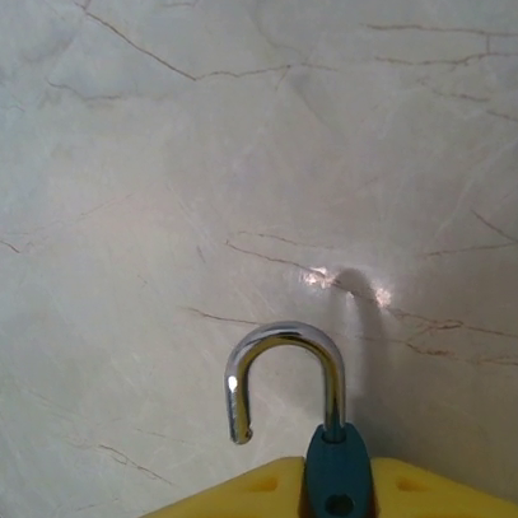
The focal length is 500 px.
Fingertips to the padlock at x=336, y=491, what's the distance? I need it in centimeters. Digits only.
1.0
